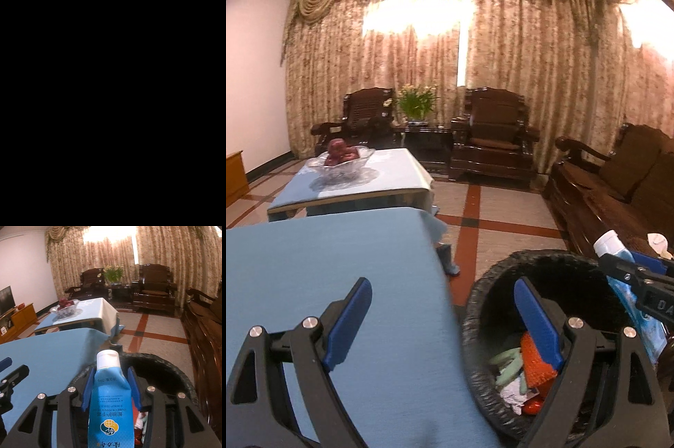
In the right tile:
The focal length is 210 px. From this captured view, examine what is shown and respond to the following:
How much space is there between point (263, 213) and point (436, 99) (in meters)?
2.31

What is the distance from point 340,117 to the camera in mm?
2564

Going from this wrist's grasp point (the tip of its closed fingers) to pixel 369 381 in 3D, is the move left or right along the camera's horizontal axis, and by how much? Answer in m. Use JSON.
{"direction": "left", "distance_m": 0.087}

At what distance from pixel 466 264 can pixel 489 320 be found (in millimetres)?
761

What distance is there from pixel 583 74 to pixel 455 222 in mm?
2578

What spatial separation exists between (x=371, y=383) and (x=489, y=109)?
2.54 meters

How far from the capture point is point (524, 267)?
33.0 cm

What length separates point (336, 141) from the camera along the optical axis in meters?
0.62

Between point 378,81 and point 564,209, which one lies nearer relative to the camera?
point 564,209

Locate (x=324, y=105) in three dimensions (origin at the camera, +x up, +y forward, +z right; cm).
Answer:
(183.8, 246.6, -190.1)

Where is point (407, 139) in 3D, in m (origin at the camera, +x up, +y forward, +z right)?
(0.953, 2.233, -0.479)

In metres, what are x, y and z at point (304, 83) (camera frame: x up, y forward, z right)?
(2.323, 2.252, -2.353)

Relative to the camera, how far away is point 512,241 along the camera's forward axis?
49.54 inches

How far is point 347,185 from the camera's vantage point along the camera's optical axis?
0.63 m

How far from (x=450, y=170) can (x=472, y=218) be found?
2.403 feet

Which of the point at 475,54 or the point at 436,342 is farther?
the point at 475,54

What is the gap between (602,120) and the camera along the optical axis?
6.128 feet

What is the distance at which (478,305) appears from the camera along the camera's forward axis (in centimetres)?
25.7

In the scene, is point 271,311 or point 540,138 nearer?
point 271,311

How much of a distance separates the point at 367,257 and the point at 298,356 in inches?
13.06

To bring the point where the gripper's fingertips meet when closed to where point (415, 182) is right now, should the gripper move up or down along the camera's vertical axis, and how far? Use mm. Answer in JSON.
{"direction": "up", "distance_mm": 170}

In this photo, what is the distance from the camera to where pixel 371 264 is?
1.150 ft

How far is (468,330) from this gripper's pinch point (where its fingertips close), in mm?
132

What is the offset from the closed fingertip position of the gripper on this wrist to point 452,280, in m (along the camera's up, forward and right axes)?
(-0.230, 0.838, 0.017)

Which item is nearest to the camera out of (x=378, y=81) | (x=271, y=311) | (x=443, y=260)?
(x=271, y=311)

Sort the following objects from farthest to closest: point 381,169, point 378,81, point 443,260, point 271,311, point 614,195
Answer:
point 378,81 → point 614,195 → point 443,260 → point 381,169 → point 271,311

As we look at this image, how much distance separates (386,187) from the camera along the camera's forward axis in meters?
0.62
